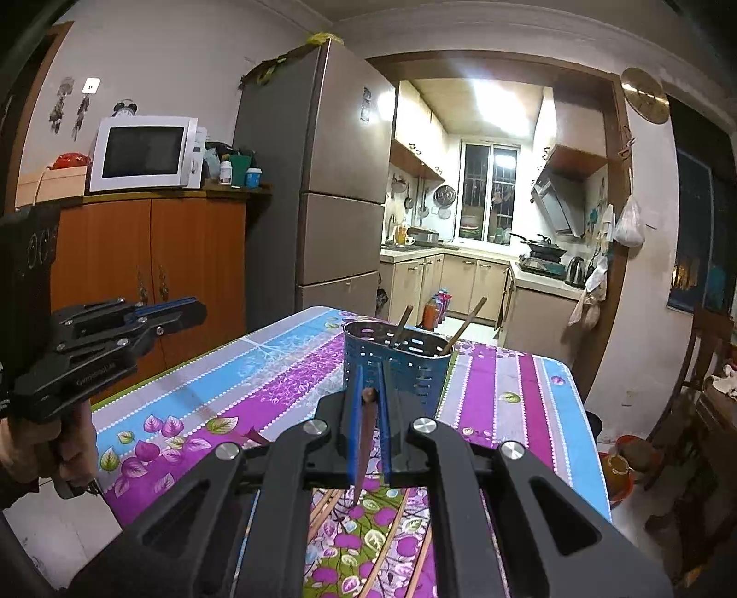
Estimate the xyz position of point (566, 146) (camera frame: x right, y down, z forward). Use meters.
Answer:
(1.173, -0.944, 1.180)

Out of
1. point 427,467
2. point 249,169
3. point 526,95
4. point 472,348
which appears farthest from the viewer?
point 526,95

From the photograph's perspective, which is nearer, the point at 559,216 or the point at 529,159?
the point at 559,216

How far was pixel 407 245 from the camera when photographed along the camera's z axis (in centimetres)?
292.3

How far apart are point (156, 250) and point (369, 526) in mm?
921

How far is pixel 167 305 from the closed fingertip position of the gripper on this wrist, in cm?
14.2

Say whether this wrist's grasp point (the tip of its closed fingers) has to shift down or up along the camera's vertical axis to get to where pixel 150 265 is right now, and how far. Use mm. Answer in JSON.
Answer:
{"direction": "up", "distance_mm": 159}

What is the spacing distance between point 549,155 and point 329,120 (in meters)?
1.516

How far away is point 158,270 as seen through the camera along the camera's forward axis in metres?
0.725

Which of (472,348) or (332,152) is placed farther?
(332,152)

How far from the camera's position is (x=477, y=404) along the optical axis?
45.5 centimetres

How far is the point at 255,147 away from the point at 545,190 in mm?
2398

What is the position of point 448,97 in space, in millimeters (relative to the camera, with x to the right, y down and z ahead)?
(749, -1968, 2081)

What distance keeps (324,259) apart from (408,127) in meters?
1.672

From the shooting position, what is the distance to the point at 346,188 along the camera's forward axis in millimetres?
1095

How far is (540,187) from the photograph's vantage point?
2201 millimetres

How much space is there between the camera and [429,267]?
8.635ft

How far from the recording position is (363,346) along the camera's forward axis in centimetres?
36.0

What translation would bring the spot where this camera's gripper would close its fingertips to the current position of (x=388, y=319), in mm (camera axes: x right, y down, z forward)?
(127, 68, 1871)

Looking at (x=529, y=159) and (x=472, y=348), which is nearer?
(x=472, y=348)

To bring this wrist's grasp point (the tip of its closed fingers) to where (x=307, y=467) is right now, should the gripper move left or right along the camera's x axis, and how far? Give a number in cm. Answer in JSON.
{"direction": "left", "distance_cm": 1.7}

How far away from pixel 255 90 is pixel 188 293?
1.035 meters

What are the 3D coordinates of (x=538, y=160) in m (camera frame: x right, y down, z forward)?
(1.518, -1.300, 1.978)

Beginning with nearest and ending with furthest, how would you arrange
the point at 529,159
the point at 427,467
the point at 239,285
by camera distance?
1. the point at 427,467
2. the point at 239,285
3. the point at 529,159

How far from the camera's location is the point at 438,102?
2.243 metres

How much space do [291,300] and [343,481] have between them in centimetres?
106.1

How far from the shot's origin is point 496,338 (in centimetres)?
270.8
